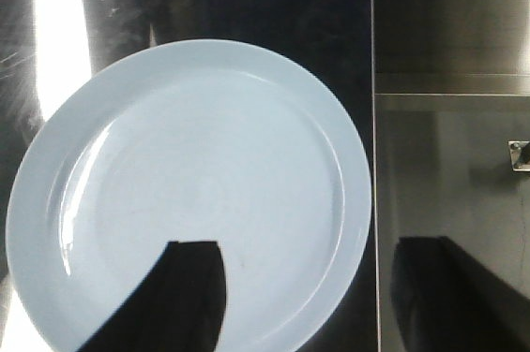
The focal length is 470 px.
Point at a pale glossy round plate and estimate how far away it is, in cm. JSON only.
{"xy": [209, 139], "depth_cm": 27.1}
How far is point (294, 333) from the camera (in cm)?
21.8
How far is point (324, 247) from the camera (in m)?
0.24
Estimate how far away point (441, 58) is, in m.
0.76
